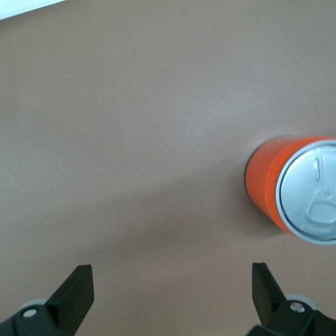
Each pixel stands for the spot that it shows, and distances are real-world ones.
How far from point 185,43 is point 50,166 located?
1.373 ft

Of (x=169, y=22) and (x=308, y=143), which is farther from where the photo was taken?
(x=169, y=22)

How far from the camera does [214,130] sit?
61.0cm

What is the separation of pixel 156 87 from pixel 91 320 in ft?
1.93

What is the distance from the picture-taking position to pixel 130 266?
66.0 cm

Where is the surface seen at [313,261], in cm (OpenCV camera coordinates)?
(35.0, 22.4, 61.7)

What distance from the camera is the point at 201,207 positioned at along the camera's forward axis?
630mm

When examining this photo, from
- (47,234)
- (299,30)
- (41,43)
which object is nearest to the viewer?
(299,30)

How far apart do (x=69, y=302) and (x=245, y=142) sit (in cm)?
54.4

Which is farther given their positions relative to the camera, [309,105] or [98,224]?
[98,224]

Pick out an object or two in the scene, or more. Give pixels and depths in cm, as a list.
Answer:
- orange can (314, 190): 40.2 cm

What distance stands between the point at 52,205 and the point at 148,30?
46.1cm

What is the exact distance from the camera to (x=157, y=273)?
656mm

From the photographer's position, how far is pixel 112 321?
2.227 feet

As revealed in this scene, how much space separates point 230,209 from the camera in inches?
24.59

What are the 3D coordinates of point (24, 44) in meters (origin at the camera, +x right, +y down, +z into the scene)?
(-0.319, -0.277, 0.632)

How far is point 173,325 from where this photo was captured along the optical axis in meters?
0.67

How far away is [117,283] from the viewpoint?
2.189ft
